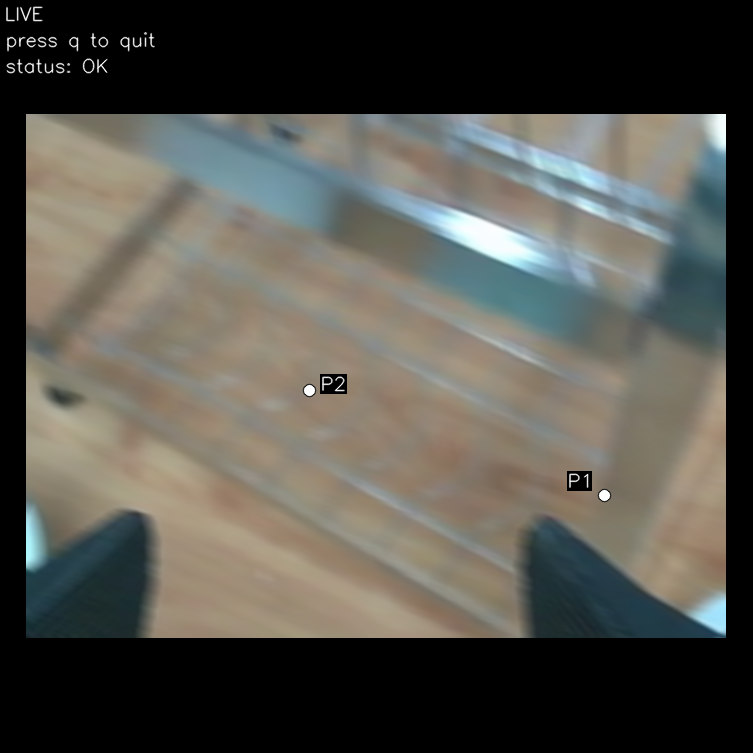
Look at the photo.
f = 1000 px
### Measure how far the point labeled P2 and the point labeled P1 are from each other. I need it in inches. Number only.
14.1

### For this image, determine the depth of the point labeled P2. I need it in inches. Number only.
26.0

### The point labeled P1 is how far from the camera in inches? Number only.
12.8

